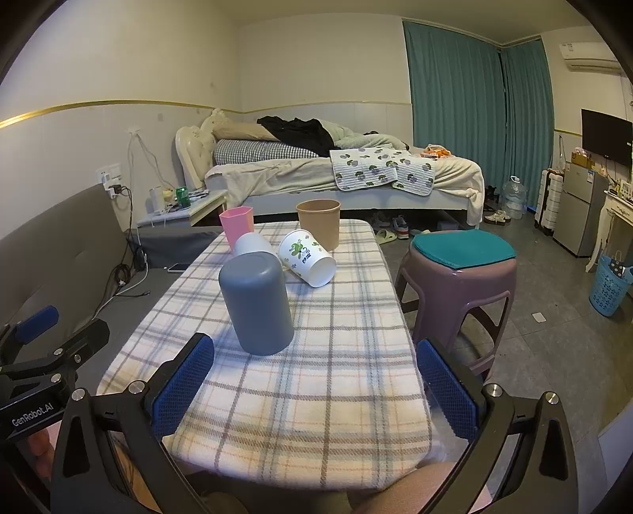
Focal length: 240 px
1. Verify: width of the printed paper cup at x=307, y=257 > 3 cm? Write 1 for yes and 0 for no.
1
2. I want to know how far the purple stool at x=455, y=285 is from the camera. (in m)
Around 0.467 m.
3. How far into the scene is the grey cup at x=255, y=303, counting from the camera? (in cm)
Around 22.8 cm.
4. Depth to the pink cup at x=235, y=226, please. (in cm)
Around 44.4 cm.
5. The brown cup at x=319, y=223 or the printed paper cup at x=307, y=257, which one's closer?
The printed paper cup.
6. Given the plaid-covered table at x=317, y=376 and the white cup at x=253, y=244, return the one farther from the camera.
The white cup.
